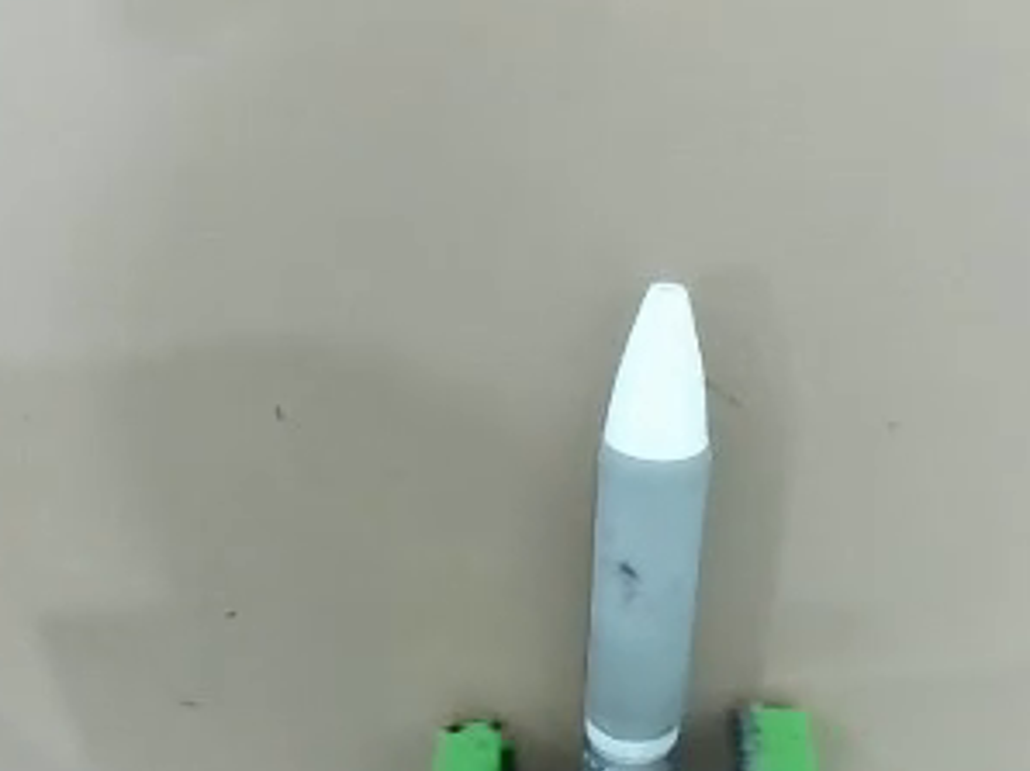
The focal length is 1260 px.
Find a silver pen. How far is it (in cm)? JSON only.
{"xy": [654, 465], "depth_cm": 12.2}
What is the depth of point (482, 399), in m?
0.128
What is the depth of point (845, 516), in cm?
13.5
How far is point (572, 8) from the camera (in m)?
0.109
